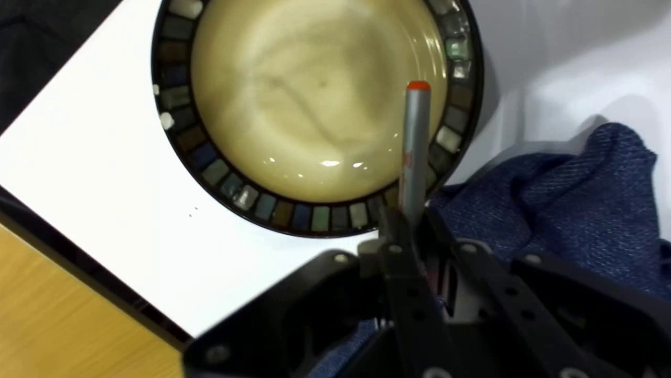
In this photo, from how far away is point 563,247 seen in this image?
298mm

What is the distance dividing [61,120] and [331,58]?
0.219m

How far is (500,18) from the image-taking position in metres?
0.262

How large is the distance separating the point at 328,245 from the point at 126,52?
0.223 m

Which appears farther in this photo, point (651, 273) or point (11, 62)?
point (11, 62)

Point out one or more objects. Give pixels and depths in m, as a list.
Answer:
- pen [415,142]: 0.155 m

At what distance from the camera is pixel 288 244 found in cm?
35.4

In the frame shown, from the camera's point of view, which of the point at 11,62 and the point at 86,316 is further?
the point at 11,62

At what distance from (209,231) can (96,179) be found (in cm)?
10.2

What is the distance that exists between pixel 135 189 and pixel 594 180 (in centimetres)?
35.8

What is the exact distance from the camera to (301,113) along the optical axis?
28.6 cm

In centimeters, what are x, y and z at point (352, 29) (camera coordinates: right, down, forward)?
(0.9, -10.9, 26.0)

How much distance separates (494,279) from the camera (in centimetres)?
10.4

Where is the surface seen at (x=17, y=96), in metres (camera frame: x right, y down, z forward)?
(-0.823, -0.240, 0.985)

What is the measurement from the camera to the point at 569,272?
0.372 ft

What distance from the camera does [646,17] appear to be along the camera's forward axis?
259 mm

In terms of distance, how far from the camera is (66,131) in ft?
1.008

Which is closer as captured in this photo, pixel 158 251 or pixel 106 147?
pixel 106 147
